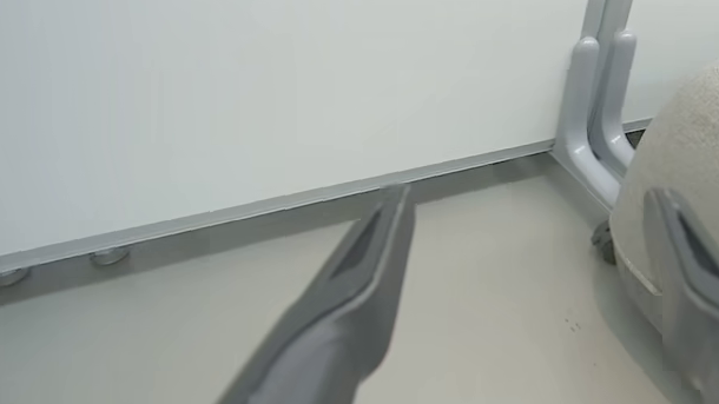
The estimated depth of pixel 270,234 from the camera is 76 cm.
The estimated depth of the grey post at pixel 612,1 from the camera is 67 cm.
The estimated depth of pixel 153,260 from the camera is 73 cm.
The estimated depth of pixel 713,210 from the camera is 42 cm.
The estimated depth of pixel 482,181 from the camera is 83 cm.
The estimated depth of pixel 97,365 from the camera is 63 cm.
